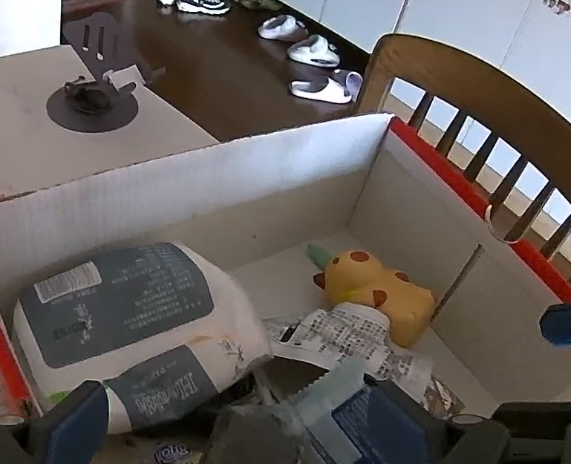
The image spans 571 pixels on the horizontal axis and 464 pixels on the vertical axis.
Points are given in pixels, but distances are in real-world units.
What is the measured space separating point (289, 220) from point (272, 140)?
3.13 inches

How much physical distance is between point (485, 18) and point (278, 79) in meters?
0.84

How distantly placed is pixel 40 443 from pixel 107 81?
1.222 ft

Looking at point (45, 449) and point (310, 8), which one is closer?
point (45, 449)

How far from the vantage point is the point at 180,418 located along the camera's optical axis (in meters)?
0.25

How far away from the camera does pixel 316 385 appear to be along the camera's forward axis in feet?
0.84

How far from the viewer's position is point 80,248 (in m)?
0.27

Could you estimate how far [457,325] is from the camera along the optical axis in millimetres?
361

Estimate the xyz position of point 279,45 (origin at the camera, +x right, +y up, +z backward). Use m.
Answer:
(-0.017, 0.819, -2.351)

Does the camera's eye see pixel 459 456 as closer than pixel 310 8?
Yes

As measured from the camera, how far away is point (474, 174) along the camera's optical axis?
2.505ft

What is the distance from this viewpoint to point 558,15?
4.911 feet

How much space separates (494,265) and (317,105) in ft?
5.97

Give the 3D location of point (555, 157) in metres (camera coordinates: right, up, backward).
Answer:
(0.350, 0.099, -0.656)

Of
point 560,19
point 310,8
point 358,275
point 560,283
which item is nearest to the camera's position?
point 560,283

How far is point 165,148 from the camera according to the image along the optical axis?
0.45m

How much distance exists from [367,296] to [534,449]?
0.24 metres

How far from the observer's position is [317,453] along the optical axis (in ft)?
0.83

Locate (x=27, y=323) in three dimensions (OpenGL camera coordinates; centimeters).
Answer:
(-11.8, -4.1, -23.3)

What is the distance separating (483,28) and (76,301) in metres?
1.79

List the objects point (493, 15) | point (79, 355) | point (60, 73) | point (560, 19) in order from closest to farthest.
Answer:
point (79, 355), point (60, 73), point (560, 19), point (493, 15)

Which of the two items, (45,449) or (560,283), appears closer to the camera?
(45,449)

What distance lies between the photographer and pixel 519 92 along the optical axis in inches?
26.64
